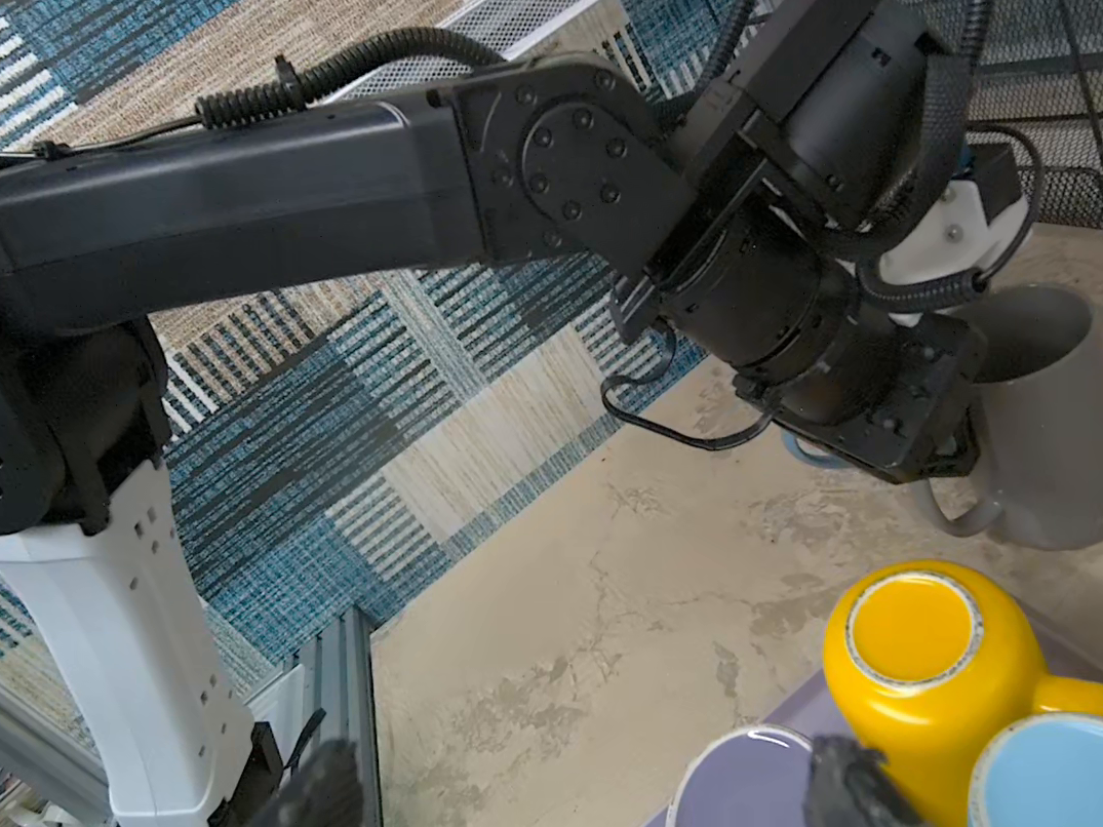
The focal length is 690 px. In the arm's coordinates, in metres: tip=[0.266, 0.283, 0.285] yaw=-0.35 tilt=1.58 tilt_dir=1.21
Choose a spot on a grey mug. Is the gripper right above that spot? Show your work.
Grey mug: pixel (1061, 440)
Going straight down, the gripper lands: below the image
Gap right in the image ≈ 0.164 m
Gap up in the image ≈ 0.226 m
Image right, in the arm's axes = (cos(yaw), sin(yaw)) = (cos(-0.35), sin(-0.35)) = (0.939, -0.343)
Image up, in the arm's axes = (-sin(yaw), cos(yaw)) = (0.343, 0.939)
Move = gap right * image right + gap up * image up = 0.164 * (0.939, -0.343) + 0.226 * (0.343, 0.939) = (0.232, 0.156) m
Goal = tip + move = (0.266, 0.283) + (0.232, 0.156) = (0.498, 0.439) m
Length of the move = sqrt(0.232^2 + 0.156^2) = 0.280 m
Lined up (within 0.02 m)? 0.280 >= 0.02, so no
